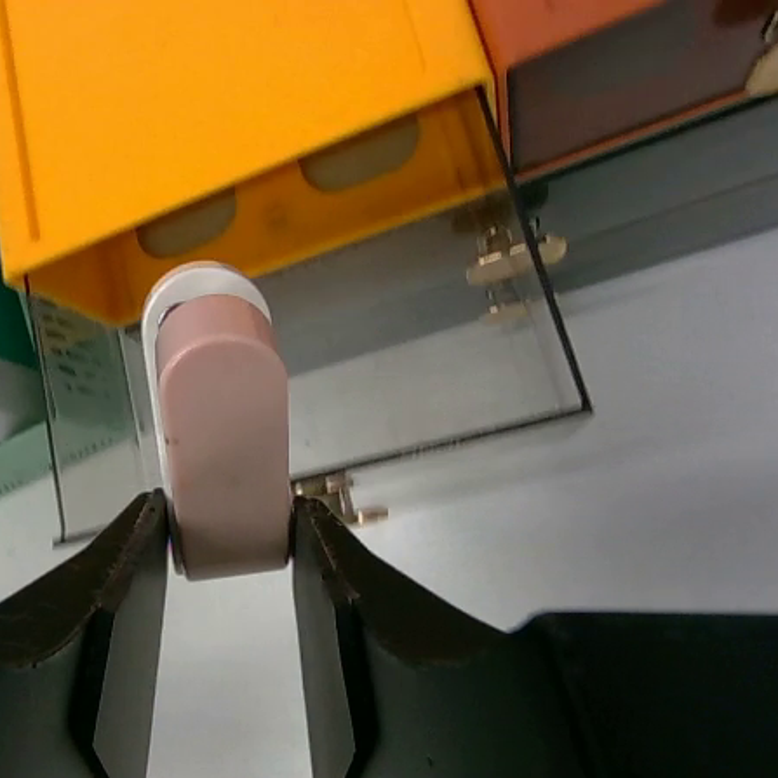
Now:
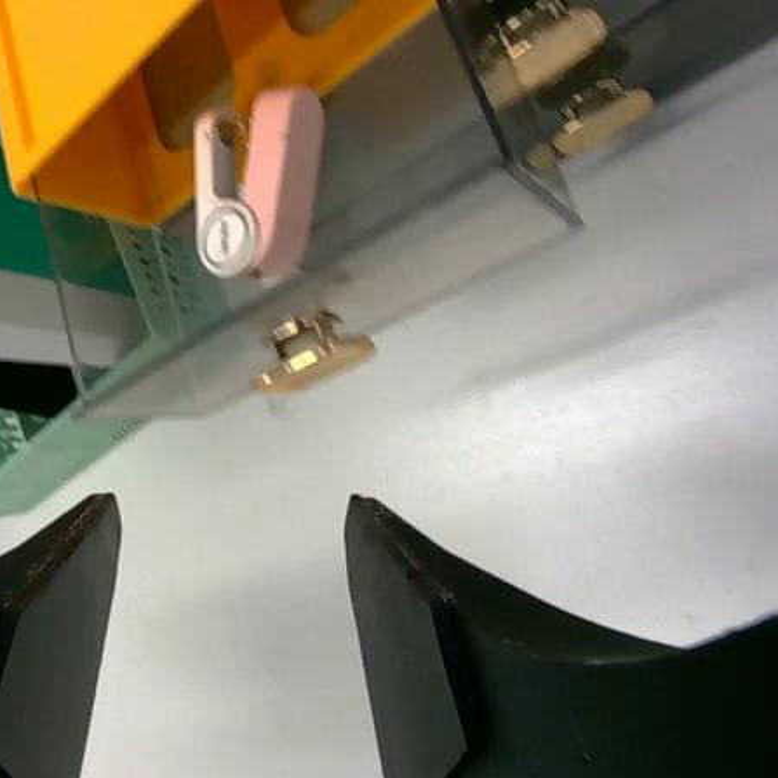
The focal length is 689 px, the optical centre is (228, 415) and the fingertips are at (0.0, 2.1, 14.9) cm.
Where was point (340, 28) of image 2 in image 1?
[356, 195]
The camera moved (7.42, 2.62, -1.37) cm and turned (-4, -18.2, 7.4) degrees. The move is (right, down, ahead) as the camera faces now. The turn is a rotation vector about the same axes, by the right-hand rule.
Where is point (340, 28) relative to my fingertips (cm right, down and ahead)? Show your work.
Match in image 1: (356, 195)
Lens distortion: small
With the camera's turn undone = (356, 195) rotated by (4, 18.2, -7.4) degrees = (573, 79)
Shift in x = 573 − 340 = 233 px
Pixels from centre = 573 − 228 = 345 px
Depth = (focal length × move right − pixels from centre × move ahead) / shift = (689 × 7.42 − 345 × (-1.37)) / 233 = (5112.38 − (-472.65)) / 233 = 5585.03 / 233 = 24.0 cm
Right of the camera ≈ 3.9 cm
Down from the camera ≈ -13.7 cm
Offset = (right, down, depth) − fingertips = (3.9, -13.7, 24.0) − (0.0, 2.1, 14.9) = (3.9, -15.8, 9.1) cm
Would the fingertips close on that exact spot? no
